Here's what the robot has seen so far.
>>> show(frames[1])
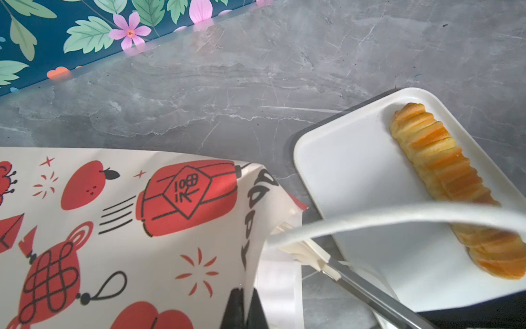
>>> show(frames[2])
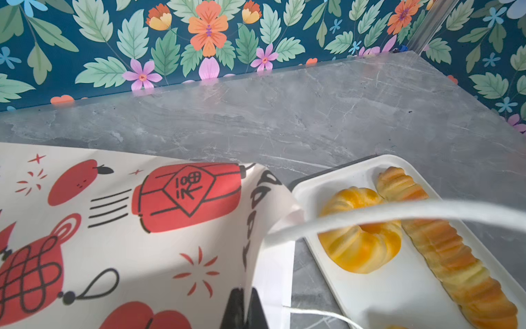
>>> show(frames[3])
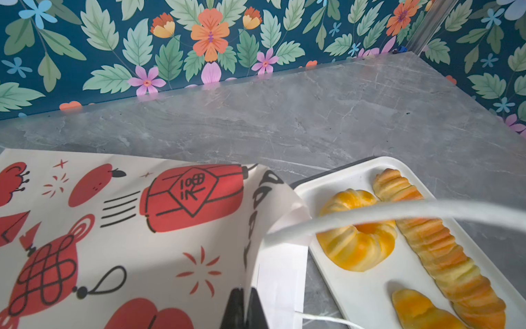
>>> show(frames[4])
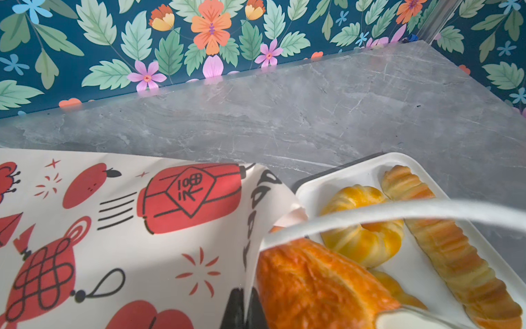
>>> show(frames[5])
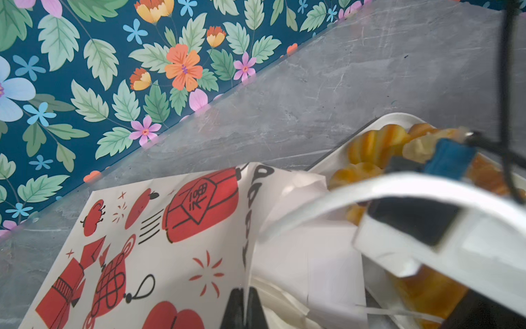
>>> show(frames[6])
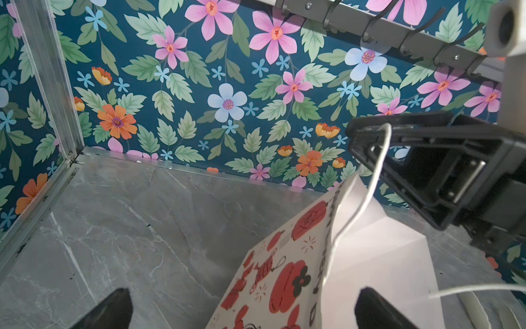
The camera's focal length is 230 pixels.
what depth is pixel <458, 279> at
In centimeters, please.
62.2 centimetres.
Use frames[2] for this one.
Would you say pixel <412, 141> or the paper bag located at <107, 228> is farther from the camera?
Pixel <412, 141>.
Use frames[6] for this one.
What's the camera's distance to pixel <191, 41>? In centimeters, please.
43.6 centimetres.
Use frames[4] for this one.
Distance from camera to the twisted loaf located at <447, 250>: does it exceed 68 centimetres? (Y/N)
N.
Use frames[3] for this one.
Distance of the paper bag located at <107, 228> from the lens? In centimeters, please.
17.5 centimetres.
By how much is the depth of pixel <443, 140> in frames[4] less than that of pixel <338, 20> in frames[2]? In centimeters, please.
8.0 centimetres.
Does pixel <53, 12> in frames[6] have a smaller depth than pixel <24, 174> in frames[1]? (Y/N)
N.
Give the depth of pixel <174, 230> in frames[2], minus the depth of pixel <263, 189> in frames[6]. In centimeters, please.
-46.9 centimetres.
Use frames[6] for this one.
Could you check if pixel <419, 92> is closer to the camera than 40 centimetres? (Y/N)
N.
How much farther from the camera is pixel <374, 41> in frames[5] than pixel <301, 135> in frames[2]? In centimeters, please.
10.4 centimetres.
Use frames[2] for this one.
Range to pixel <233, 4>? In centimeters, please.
39.1 centimetres.
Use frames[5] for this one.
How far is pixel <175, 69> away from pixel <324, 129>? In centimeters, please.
28.6 centimetres.
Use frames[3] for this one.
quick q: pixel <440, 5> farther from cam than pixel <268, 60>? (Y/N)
Y.
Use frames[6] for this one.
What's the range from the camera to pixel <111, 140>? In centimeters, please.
55.3 centimetres.
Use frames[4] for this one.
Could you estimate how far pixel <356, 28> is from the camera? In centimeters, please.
55.1 centimetres.
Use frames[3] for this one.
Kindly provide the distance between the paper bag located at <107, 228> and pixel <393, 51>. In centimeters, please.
77.4 centimetres.
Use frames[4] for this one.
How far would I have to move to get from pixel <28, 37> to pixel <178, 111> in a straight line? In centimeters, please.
20.6 centimetres.
